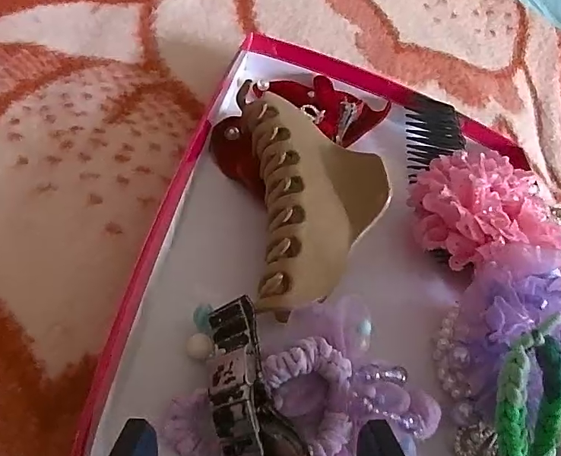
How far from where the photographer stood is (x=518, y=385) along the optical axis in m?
0.145

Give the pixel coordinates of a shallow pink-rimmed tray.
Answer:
(156, 261)

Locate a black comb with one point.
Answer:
[430, 131]

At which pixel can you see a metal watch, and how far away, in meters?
[259, 442], 0.127 meters

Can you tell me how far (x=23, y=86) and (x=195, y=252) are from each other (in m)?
0.154

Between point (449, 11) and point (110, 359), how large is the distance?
0.488 m

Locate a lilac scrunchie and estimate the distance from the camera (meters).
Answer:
(323,388), 0.144 meters

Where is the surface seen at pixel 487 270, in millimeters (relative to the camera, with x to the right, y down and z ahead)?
(89, 16, 186)

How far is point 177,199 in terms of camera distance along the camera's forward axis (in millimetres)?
191

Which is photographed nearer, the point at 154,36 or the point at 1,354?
the point at 1,354

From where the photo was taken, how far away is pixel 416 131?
29.5 centimetres

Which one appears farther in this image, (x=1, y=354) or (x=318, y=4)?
(x=318, y=4)

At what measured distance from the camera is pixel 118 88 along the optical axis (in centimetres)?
25.5

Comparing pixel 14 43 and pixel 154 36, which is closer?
pixel 14 43

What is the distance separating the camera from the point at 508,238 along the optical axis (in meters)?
0.196

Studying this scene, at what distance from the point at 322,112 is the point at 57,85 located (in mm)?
154

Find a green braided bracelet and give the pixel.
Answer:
(529, 411)

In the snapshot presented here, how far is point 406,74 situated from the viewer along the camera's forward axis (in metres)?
0.370

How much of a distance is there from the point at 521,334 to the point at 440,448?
0.060 metres

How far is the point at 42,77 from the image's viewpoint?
246 mm

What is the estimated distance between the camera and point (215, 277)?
192 millimetres

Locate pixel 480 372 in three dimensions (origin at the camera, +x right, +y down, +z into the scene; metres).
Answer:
(0.082, 0.056, 0.172)
